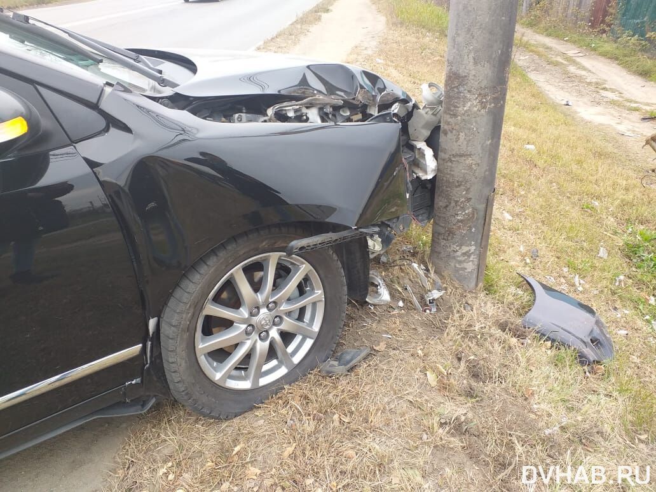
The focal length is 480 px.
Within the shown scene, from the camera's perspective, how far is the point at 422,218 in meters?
3.21

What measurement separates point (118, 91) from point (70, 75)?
17 cm

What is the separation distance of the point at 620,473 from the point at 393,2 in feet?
68.0

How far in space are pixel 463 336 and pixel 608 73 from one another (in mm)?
13984

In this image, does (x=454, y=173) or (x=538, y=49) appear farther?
(x=538, y=49)

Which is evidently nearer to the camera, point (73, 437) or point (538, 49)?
point (73, 437)

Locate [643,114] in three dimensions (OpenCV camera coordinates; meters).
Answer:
(6.65, -2.76, 10.09)

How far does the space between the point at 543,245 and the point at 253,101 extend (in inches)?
112

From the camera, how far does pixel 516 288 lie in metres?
3.33

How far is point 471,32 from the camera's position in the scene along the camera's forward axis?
2521mm

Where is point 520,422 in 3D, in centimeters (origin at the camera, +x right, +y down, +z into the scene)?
(88, 81, 220)

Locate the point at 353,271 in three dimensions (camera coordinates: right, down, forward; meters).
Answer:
(0.14, 0.13, 2.53)

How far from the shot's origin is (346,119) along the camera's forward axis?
9.65ft

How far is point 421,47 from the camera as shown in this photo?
11.9 m

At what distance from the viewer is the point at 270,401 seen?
7.34 ft

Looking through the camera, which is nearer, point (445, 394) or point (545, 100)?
point (445, 394)

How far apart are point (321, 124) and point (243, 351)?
1066 mm

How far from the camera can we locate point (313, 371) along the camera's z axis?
7.76 feet

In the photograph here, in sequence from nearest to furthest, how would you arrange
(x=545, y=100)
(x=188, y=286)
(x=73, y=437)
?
(x=188, y=286) < (x=73, y=437) < (x=545, y=100)

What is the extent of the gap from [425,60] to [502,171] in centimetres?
629

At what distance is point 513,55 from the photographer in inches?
591

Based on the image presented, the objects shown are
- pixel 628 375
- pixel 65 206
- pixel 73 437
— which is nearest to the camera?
pixel 65 206

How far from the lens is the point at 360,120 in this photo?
9.84ft
